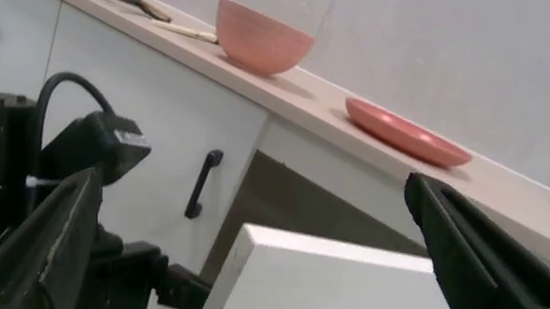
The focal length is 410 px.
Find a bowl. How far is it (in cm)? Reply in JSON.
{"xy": [266, 45], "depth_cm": 53.7}
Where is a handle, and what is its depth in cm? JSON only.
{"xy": [212, 162], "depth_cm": 53.6}
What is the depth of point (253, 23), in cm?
52.3
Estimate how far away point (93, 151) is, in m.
0.231
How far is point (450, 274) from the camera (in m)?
0.099
